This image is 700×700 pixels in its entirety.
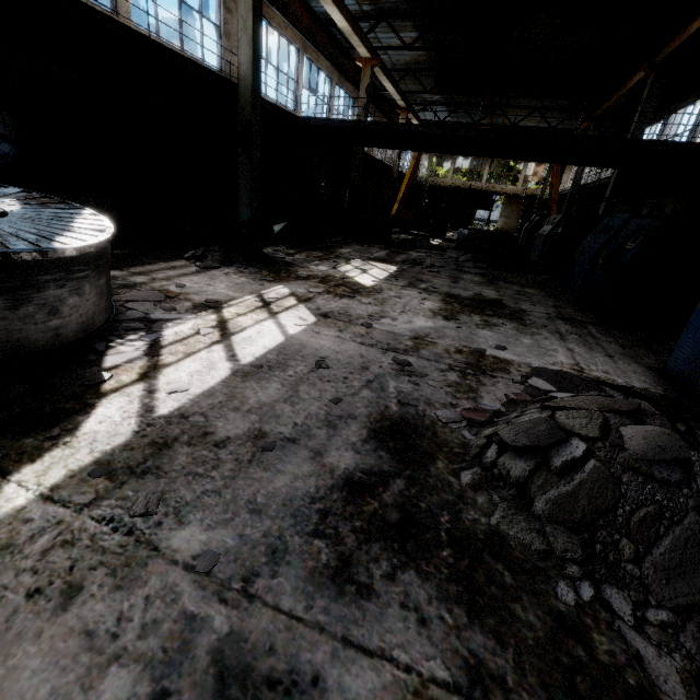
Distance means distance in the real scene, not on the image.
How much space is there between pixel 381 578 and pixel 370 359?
224cm

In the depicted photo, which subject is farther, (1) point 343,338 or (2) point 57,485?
(1) point 343,338

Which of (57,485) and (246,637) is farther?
(57,485)

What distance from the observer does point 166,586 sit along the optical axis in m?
1.37

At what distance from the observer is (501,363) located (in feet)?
12.7

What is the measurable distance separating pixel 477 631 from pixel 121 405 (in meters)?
2.41

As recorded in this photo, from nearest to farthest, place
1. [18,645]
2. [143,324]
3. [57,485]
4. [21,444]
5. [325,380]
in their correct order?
[18,645], [57,485], [21,444], [325,380], [143,324]

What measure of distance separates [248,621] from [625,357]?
5.24 meters

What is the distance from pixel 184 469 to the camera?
1.93 metres

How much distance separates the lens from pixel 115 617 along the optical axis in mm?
1260

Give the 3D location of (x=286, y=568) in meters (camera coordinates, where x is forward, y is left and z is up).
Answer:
(1.50, 0.27, -0.93)

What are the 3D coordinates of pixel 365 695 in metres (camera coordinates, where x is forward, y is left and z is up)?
(1.14, -0.05, -1.13)

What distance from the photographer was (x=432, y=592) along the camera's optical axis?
148cm

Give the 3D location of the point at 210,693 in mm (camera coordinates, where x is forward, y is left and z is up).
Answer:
(1103, 439, -1084)

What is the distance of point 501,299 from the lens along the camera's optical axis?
693 centimetres

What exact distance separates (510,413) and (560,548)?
3.99 ft

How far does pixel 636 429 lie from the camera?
2.02m

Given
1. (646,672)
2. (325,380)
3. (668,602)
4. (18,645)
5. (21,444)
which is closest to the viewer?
(18,645)

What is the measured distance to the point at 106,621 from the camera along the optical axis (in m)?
1.24

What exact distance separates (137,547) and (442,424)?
6.52 ft

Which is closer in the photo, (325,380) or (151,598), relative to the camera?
(151,598)

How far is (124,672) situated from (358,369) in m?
2.49

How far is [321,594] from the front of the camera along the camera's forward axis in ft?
4.65
